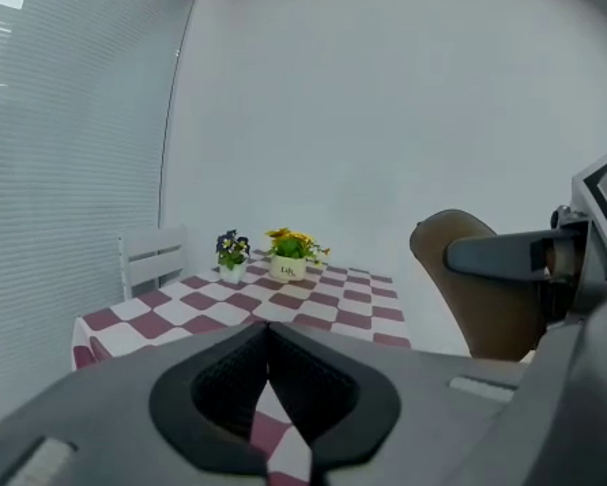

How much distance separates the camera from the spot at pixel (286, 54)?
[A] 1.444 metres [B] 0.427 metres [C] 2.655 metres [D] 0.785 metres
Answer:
[D]
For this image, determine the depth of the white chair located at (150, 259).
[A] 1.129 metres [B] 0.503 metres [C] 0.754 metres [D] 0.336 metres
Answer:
[C]
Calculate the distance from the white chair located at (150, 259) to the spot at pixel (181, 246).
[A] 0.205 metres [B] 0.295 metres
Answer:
[A]
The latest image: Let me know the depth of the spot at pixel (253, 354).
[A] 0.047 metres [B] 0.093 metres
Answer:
[B]
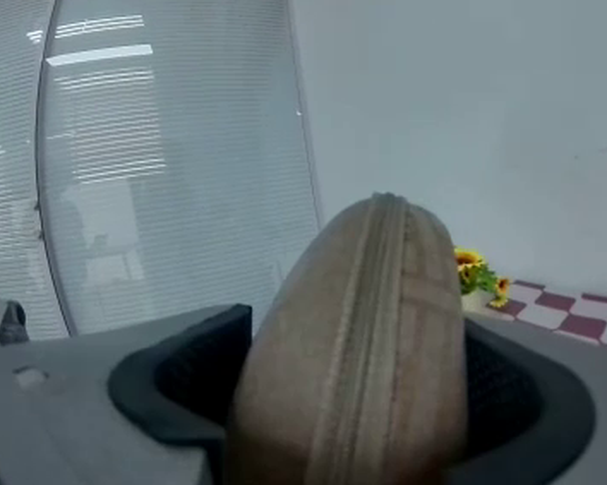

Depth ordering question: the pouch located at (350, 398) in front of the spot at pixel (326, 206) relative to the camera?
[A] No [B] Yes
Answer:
[B]
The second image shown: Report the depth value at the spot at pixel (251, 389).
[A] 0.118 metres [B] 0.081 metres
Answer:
[B]
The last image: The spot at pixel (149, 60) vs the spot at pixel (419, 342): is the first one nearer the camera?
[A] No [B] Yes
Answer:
[A]
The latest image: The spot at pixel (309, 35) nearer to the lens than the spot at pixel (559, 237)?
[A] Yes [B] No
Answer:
[B]
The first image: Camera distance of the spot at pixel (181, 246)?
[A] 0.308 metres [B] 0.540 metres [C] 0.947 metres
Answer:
[C]
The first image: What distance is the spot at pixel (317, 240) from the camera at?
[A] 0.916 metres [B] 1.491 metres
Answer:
[A]
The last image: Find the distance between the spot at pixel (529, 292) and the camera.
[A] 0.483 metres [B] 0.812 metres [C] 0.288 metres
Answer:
[A]
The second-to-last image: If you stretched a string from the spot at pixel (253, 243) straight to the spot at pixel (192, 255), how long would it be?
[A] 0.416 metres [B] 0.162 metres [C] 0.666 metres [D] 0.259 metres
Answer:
[A]
